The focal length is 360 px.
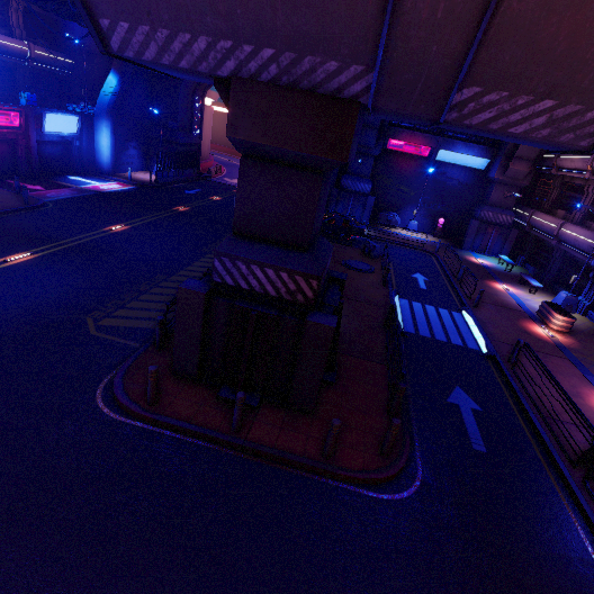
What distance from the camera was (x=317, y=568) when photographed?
6.40m

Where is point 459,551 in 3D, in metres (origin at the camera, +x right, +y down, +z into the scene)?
(3.23, 5.05, 7.11)

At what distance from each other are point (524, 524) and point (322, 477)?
4609mm

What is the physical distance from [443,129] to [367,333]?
85.8 ft

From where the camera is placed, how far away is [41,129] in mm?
26939

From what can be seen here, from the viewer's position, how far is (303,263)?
8764mm

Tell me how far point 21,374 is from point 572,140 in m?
13.3

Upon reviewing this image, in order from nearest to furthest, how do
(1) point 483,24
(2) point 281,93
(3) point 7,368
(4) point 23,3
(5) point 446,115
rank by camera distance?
(1) point 483,24
(5) point 446,115
(2) point 281,93
(3) point 7,368
(4) point 23,3

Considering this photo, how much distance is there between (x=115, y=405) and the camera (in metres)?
8.93

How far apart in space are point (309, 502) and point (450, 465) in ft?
13.0

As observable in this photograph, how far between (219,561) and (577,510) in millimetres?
8409

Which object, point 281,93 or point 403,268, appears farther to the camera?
point 403,268

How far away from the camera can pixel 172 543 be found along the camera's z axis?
20.9ft

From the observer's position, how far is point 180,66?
7587mm

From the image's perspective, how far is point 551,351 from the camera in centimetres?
1600

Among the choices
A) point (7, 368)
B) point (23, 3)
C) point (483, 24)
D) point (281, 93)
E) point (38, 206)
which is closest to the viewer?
point (483, 24)

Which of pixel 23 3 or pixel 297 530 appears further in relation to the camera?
pixel 23 3

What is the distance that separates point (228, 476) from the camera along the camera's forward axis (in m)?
7.73

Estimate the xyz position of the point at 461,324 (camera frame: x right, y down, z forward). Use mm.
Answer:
(8057, 1331, 17373)

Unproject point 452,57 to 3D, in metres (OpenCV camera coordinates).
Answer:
(2.59, -3.97, 5.87)

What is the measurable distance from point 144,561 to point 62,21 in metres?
44.0

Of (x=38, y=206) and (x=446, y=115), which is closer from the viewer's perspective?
(x=446, y=115)

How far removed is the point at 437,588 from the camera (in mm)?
6428
